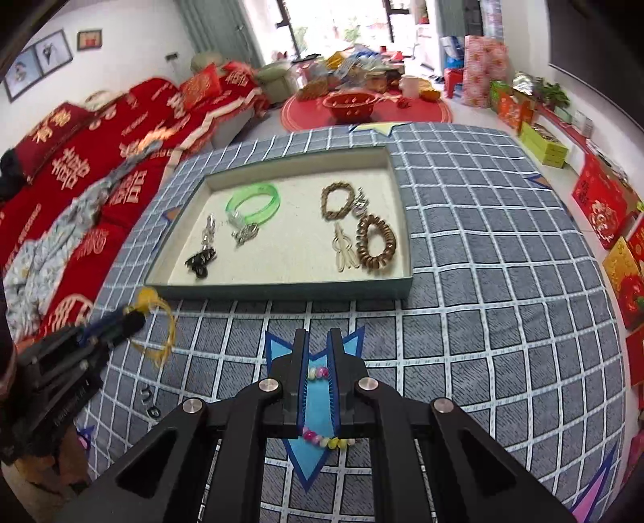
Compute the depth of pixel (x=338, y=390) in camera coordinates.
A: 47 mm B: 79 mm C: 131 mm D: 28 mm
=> B
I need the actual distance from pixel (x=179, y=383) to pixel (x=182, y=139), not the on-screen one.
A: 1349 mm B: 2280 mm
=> A
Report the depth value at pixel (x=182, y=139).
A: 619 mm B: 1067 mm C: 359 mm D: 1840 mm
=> B
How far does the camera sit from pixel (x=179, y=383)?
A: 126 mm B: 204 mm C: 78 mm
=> B
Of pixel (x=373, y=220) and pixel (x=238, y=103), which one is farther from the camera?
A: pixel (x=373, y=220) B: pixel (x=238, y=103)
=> B
